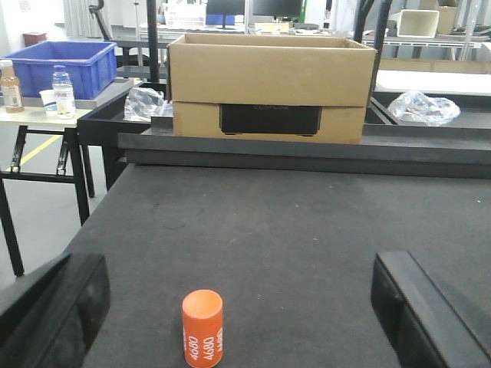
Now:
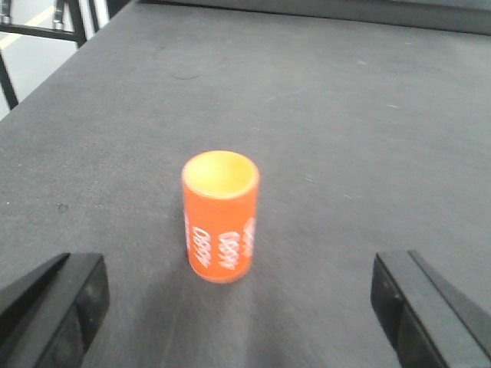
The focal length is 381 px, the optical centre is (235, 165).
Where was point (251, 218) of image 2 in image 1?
[221, 328]
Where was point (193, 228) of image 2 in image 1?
[188, 337]
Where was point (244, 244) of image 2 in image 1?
[218, 344]
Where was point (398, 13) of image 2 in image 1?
[323, 164]
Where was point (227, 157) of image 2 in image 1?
[205, 294]
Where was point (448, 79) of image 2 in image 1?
[355, 214]
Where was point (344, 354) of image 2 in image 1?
out of view
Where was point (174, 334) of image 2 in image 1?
out of view
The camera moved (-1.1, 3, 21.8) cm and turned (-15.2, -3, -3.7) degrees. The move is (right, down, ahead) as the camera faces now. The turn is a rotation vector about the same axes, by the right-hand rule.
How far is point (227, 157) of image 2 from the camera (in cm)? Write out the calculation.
In image 1: (205, 294)
Lens distortion: small
Without the rotation = (205, 294) rotated by (15.2, 3, 3.7) degrees = (221, 187)
Disparity in y = 187 - 157 = 30 px
Pixels from centre = 187 - 165 = 22 px
Depth = (focal length × move down - pixels from centre × move ahead) / disparity = (381 × 3 - 22 × 21.8) / 30 = (1143 - 479.6) / 30 = 663.4 / 30 = 22.1 cm
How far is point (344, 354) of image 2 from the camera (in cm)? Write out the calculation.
In image 1: out of view, so can't triangulate
Depth by eye ≈ 22.1 cm
